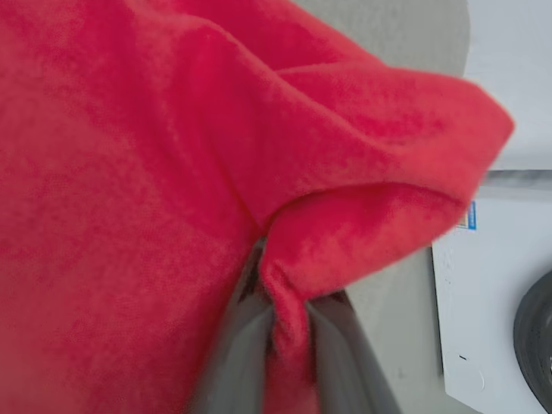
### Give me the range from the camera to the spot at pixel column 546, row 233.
71.0 centimetres

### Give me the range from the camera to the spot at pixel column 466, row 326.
88.2 centimetres

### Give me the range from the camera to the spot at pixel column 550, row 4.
49.5 centimetres

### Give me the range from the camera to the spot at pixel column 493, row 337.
83.2 centimetres

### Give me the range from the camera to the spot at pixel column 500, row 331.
82.1 centimetres

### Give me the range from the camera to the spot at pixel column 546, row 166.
78.9 centimetres

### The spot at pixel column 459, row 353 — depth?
90.5 centimetres

